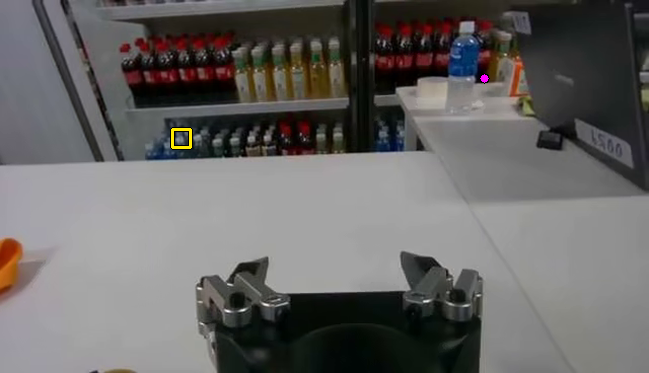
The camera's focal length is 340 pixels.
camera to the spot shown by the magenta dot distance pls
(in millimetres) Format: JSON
{"answer_mm": 1253}
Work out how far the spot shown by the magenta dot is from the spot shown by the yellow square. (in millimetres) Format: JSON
{"answer_mm": 1213}
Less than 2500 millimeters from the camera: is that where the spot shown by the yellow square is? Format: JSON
{"answer": true}
